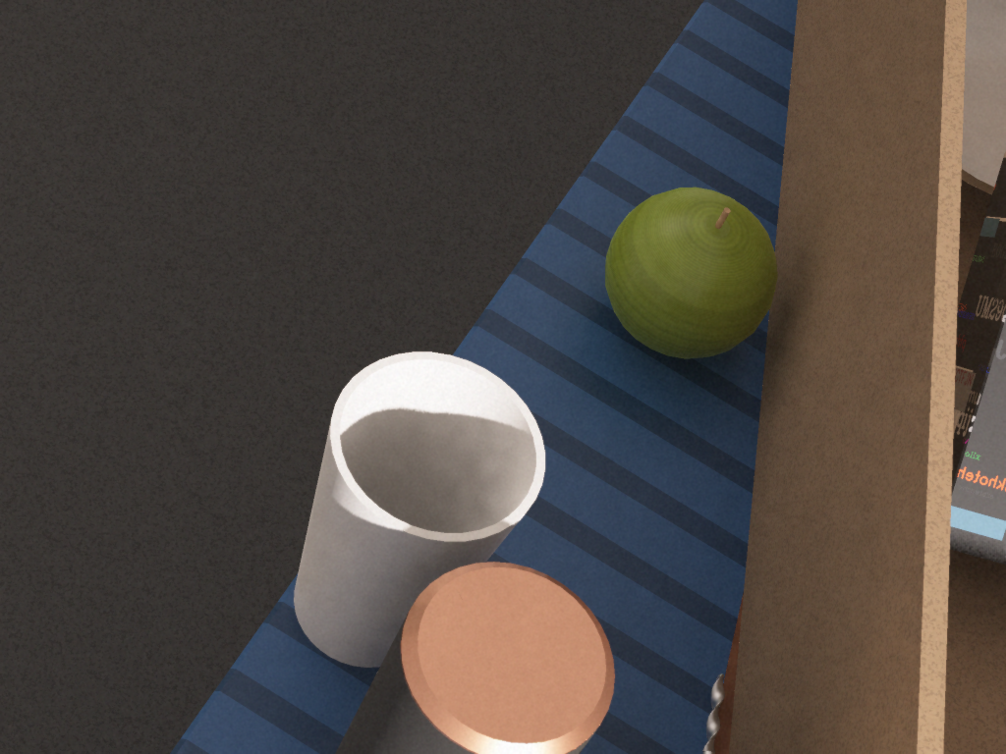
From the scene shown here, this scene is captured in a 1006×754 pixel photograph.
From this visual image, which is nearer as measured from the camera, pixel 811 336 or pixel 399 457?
pixel 399 457

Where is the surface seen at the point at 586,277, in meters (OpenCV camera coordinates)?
(0.034, -0.040, 0.939)

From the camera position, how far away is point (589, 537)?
34.29 inches

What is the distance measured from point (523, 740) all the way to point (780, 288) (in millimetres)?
323

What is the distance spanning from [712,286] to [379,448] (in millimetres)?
162

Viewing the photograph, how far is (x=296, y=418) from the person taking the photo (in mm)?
1924

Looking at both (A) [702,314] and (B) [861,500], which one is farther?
(A) [702,314]

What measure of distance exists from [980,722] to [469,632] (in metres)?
0.263

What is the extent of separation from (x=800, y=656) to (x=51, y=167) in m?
1.332

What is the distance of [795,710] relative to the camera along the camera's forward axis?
77.4cm

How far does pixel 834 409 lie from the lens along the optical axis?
2.709 feet

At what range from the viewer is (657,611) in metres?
0.861

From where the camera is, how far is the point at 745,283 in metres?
0.887

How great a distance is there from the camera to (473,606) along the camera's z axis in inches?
27.48

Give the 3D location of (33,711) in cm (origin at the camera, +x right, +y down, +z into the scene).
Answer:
(-34.5, 24.6, 172.1)

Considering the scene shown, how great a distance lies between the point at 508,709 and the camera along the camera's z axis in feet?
2.238

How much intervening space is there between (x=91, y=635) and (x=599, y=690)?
1.130m

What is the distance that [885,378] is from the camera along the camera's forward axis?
0.778m

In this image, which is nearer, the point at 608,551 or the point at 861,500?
the point at 861,500

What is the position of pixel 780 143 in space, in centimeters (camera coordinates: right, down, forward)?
(12.0, -10.1, 100.9)

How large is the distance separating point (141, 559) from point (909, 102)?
108.9 cm
